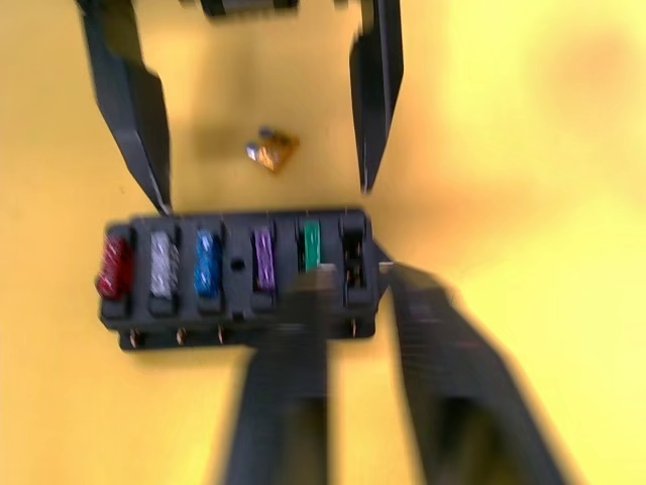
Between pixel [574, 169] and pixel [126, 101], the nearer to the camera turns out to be pixel [126, 101].
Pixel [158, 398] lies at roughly 14.1 cm from the camera.
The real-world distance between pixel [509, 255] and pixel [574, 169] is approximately 5.2 cm.
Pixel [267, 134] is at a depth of 17.0 cm.
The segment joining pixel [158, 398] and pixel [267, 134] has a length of 11.2 cm.
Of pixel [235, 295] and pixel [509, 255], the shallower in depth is pixel [235, 295].
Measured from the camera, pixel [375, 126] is 13.3 cm away.
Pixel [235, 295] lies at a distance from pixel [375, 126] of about 7.2 cm.
